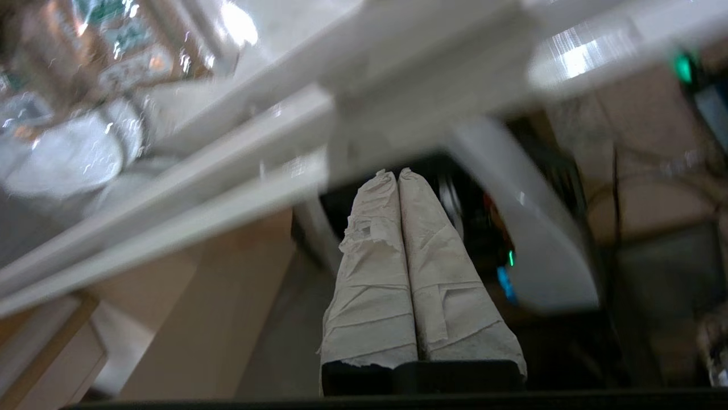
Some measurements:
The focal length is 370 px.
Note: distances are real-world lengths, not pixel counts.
Q1. Checking: how far is the spot at pixel (x=332, y=76) from the spot at pixel (x=670, y=107)? Round it. Tell me briefly.
A1. Looks like 75 cm.

Q2. Is the spot at pixel (x=670, y=107) out past 30 cm from the camera? Yes or no?
A2. yes

Q3. What's the distance between the spot at pixel (x=385, y=68) and the spot at pixel (x=589, y=141)? Round it. Tell me briefly.
A3. approx 68 cm

Q4. Report the depth value at the spot at pixel (x=311, y=61). Round it. Tell me briefly.
A4. Estimated at 35 cm.

Q5. What's the camera's distance to the spot at pixel (x=589, y=141)? Round it. Tell me briefly.
A5. About 82 cm from the camera.

Q6. What distance separates the spot at pixel (x=383, y=33) from the camera? Round it. Tell me briefly.
A6. Around 31 cm.

Q7. Report the point-to-point distance between the spot at pixel (x=383, y=33) and the spot at pixel (x=695, y=63). Round it. Tell me briefly.
A7. About 67 cm apart.

